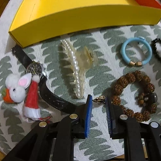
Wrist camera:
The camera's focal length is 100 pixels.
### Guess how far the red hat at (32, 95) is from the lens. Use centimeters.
14.4

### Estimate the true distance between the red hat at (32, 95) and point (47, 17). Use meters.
0.123

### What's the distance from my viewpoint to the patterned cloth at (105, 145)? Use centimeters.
13.9

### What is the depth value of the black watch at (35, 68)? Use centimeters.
17.3

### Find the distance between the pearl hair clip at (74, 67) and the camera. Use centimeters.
15.3

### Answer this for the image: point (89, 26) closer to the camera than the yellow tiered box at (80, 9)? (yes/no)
no

